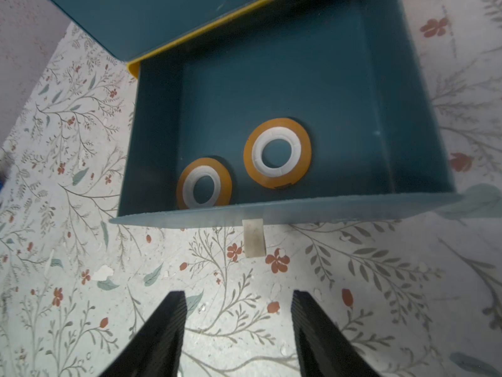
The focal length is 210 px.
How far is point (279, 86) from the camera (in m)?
0.196
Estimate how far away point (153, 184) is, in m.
0.181
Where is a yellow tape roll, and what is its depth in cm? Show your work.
Position in the image: (283, 128)
Edge pixels: (277, 118), (277, 188)
Apparent size = 188 - 118 = 70 px
Physical size ~ 5.5 cm
Depth = focal length * physical size / apparent size = 210 * 5.5 / 70 = 16.5 cm
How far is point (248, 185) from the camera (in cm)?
18.3
